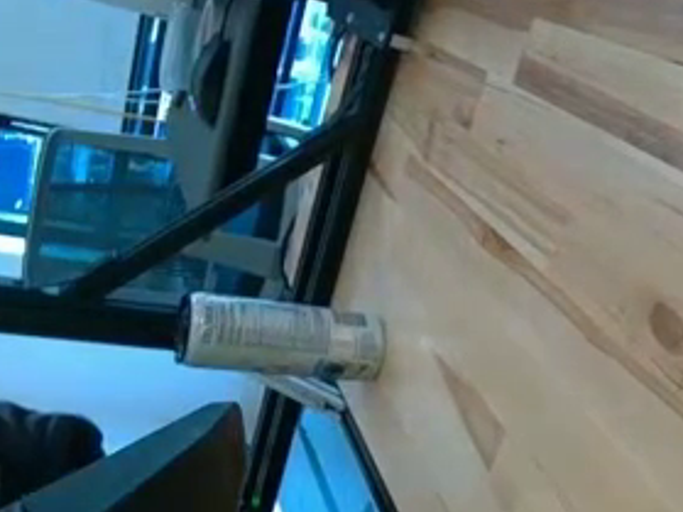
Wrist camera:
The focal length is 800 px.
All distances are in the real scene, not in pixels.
The distance of the spot at x=304, y=351 from the spot at x=481, y=349 is about 0.187 m.
The camera is separated from the spot at x=304, y=351 by 0.652 m.
The direct distance between the spot at x=47, y=180 and the spot at x=419, y=393 works out to 2.367 m.
The spot at x=654, y=270 and the spot at x=104, y=20 are 2.739 m apart.
Along the camera's viewing axis, the spot at x=654, y=270 is 0.359 m out.
